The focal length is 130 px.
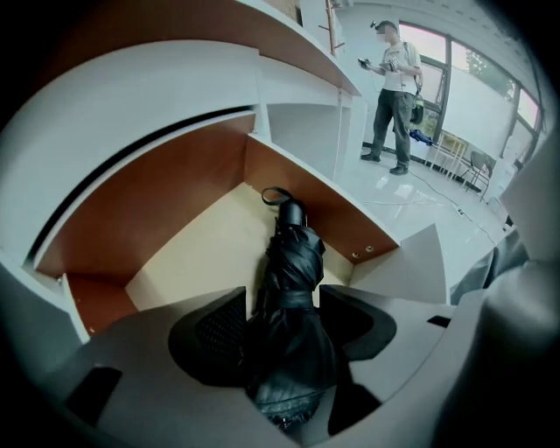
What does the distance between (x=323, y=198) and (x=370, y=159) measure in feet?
6.938

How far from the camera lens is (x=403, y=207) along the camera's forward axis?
1.036 metres

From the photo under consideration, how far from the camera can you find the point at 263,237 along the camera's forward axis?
0.201 meters

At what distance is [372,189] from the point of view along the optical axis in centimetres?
112.3

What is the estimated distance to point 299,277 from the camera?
12.2cm

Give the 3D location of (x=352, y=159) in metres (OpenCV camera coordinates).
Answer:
(0.857, -0.761, 1.406)

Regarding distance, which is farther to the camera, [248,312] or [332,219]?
[332,219]

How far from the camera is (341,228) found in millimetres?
189

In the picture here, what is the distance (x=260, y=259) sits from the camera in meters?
0.183

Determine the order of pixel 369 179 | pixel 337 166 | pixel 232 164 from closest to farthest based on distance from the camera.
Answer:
1. pixel 232 164
2. pixel 337 166
3. pixel 369 179

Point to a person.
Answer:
[394,95]

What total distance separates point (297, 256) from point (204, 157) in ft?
0.504

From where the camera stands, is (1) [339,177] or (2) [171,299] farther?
(1) [339,177]

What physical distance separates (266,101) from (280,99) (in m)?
0.040

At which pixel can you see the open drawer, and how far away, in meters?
(192,254), 0.158 meters

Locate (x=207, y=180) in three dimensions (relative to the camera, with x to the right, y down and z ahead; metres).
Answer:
(-0.100, -0.057, 0.162)

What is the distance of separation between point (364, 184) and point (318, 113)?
3.168 ft

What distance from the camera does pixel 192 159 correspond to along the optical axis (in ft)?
0.397

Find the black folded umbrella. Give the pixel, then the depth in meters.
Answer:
(292, 254), 0.132 meters

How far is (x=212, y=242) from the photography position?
17.4 cm
